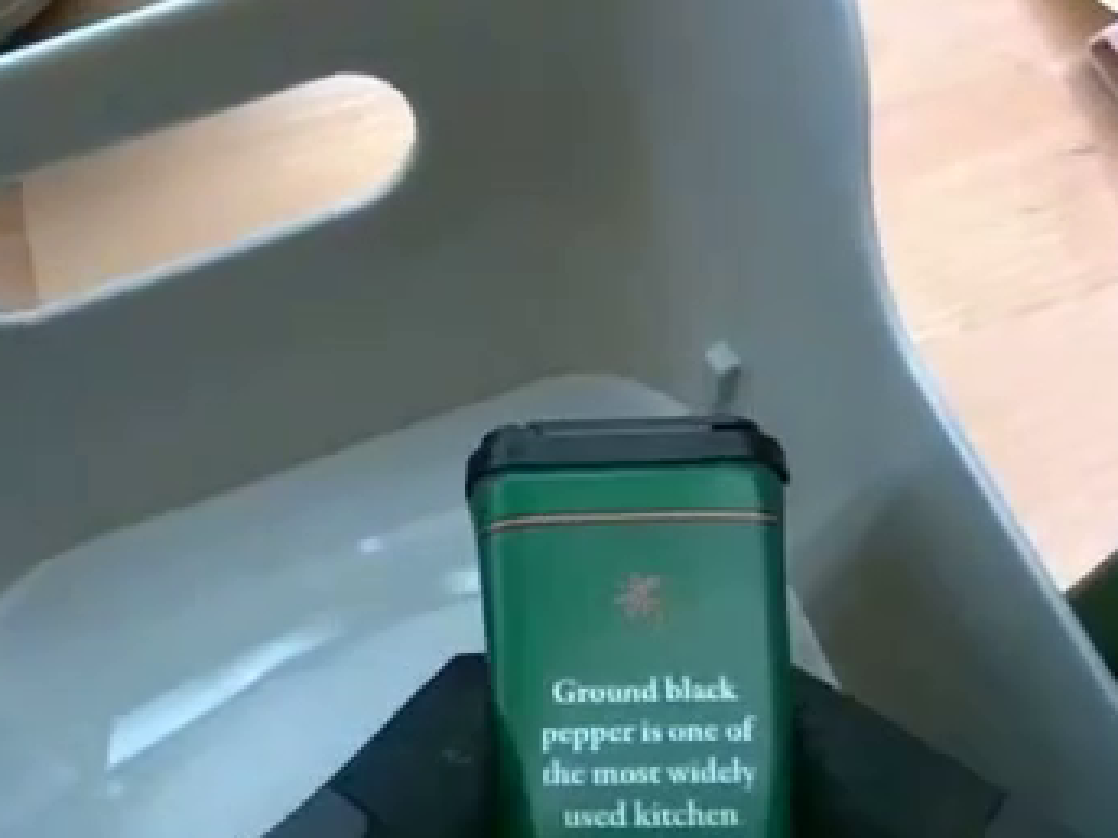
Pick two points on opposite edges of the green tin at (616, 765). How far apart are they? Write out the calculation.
Real size: about 2.3 cm
Edges: (498, 770), (787, 758)
Size in pixels = sqrt((787 - 498)^2 + (770 - 758)^2) = 289 px
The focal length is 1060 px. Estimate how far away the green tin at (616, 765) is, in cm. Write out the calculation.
Distance from the camera = focal length * real size / size in pixels = 1060 * 2.3 / 289 = 8.4 cm
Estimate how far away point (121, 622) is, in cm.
16.8
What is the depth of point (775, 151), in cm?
11.7
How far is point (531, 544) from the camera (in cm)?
8.9
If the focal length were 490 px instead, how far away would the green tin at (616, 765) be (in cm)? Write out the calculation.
Distance from the camera = focal length * real size / size in pixels = 490 * 2.3 / 289 = 3.9 cm
